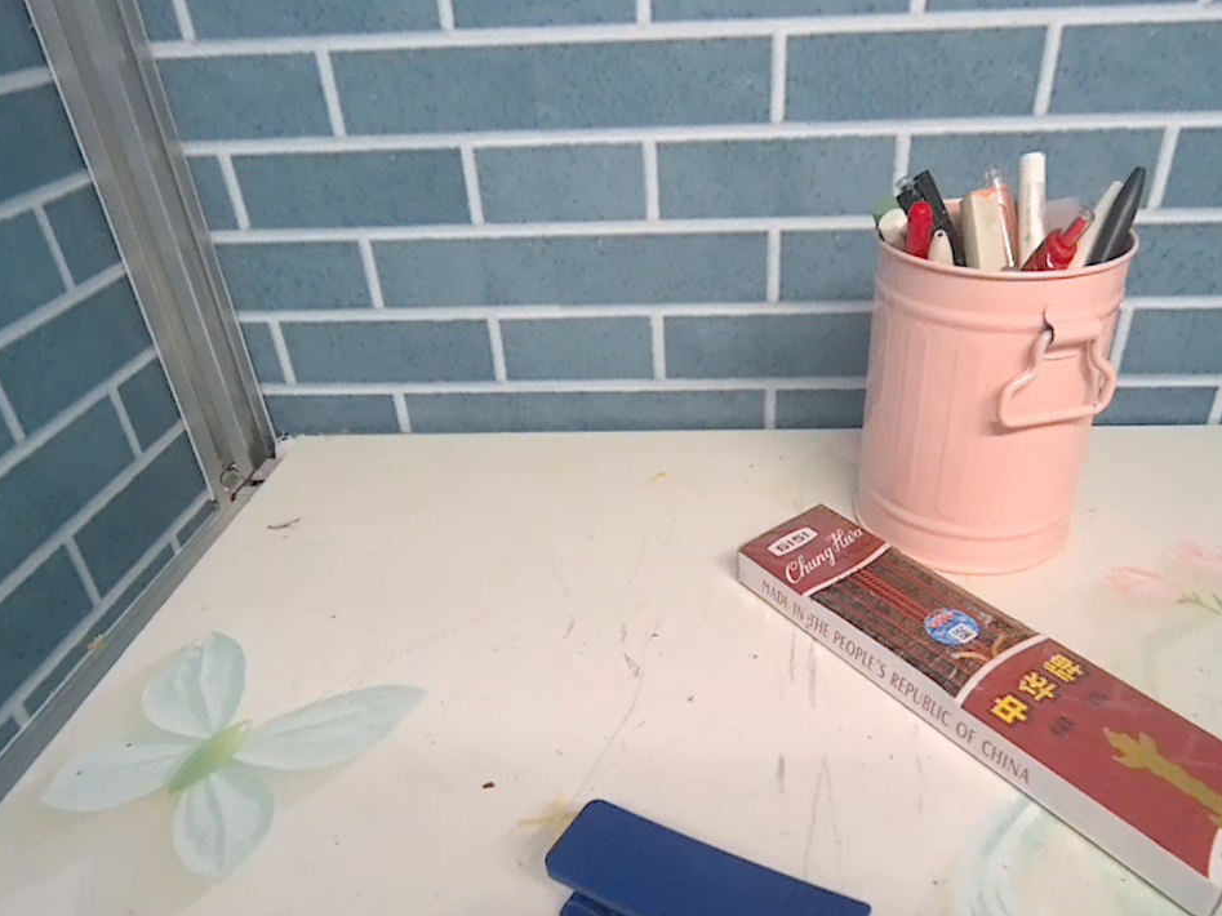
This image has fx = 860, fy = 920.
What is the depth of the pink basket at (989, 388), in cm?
31.6
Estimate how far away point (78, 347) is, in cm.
40.9
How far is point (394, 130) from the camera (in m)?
0.430
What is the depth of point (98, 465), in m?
0.421
